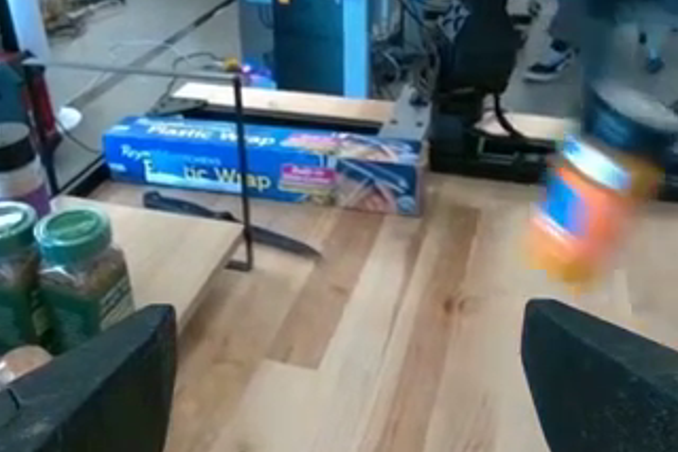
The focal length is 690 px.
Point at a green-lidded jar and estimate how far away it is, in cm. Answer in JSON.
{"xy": [85, 272], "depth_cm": 40.6}
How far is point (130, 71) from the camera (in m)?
3.430
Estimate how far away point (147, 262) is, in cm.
56.3
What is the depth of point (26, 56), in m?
2.673
